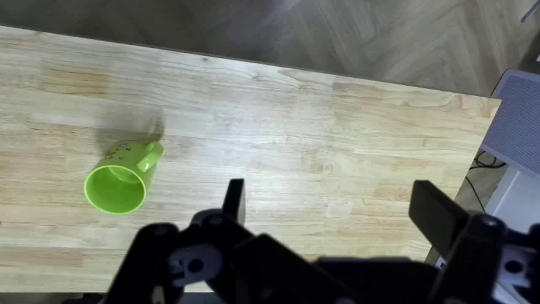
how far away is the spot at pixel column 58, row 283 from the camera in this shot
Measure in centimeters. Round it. Roughly 63cm.
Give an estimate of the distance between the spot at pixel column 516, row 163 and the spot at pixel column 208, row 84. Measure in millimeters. Roughly 1325mm.
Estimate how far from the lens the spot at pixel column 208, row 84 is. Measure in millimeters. Roughly 503mm.
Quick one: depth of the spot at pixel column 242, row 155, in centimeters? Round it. Roughly 57cm.
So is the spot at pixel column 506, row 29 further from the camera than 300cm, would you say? No.
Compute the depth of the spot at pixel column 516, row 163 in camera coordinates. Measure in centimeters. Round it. Roughly 125cm.
